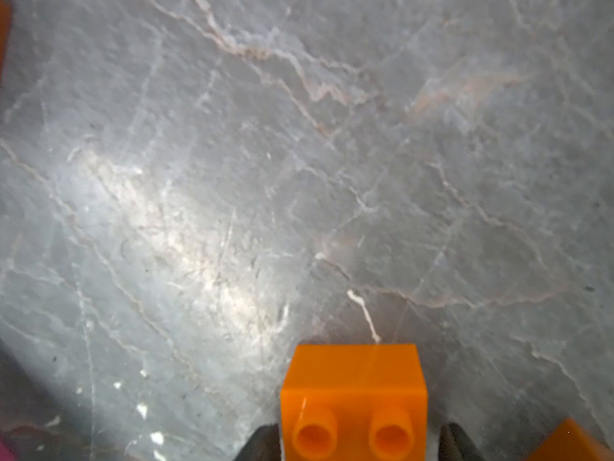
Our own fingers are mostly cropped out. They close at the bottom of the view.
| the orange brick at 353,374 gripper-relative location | left by 0.1 cm; up by 2.6 cm; back by 0.2 cm |
